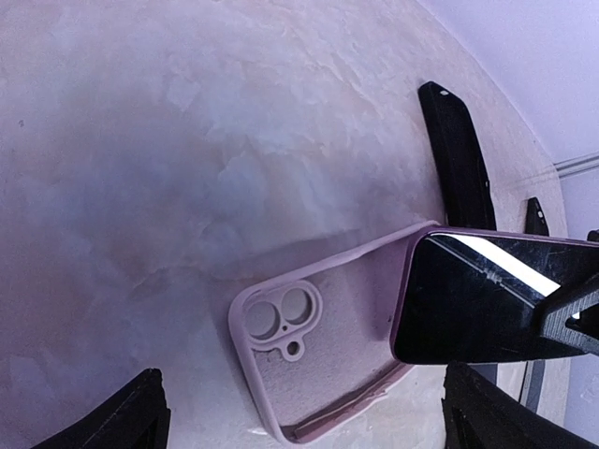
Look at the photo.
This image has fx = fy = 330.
40 centimetres — is the point at (x=370, y=349) closer than that to the camera? (yes/no) -> Yes
Does the point at (x=129, y=52) lie farther from the camera than the point at (x=375, y=404)? (yes/no) -> No
Taking depth into account, what's the distance between the point at (x=286, y=366) and the point at (x=462, y=135)? Tell me briefly. -> About 24.7 centimetres.
Guess how far the point at (x=462, y=135) is from the lens. Tell me briefly. -> Close to 26.7 centimetres.
distance the point at (x=375, y=404) and the point at (x=370, y=349)
Tell me briefly. -> Roughly 3.3 centimetres.
How far from the camera would you say the point at (x=62, y=162) is? Tell me briefly. -> Estimated at 9.9 centimetres.
Camera-to-point at (x=277, y=210) range? Tell me briefly. -> The depth is 14.9 centimetres.
Distance, the point at (x=129, y=52) to the point at (x=62, y=162)? Tell me briefly. -> Around 5.9 centimetres, point to point.
